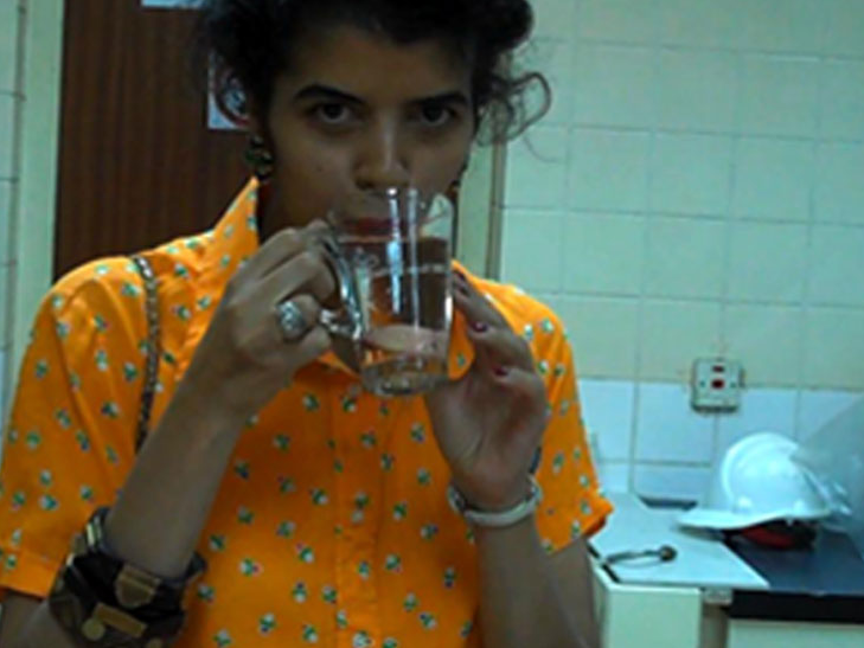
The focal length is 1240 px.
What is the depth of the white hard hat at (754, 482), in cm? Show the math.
Edge pixels: (678, 519), (826, 500)
Real size ≈ 24.7 cm
Apparent size = √((826 − 678)² + (519 − 500)²) = 149 px
Depth = focal length × real size ÷ apparent size = 1240 × 24.7 ÷ 149 = 205.6 cm
